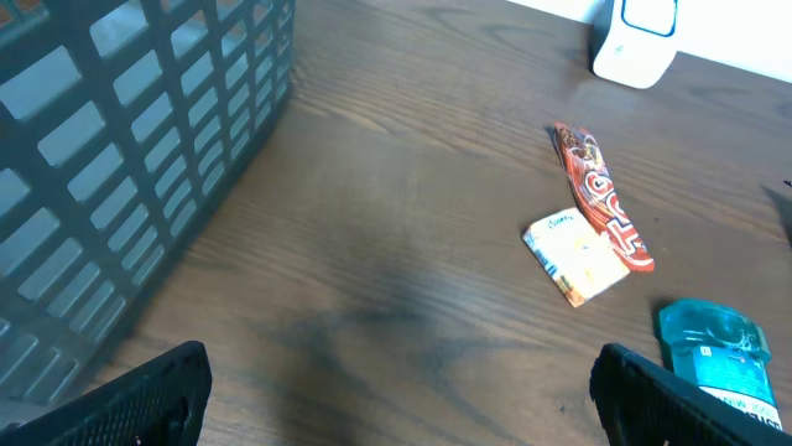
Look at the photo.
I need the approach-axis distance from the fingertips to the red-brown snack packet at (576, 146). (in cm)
approx. 33.4 cm
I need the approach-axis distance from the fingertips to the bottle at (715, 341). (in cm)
approx. 16.7 cm
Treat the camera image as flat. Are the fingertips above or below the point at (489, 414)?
above
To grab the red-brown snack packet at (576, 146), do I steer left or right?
right
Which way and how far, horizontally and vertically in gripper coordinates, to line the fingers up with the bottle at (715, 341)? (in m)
0.246 m to the right and 0.145 m down
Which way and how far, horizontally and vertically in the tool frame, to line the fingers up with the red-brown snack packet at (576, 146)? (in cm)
18.2 cm to the right and 3.8 cm down
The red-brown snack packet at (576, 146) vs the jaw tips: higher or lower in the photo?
higher
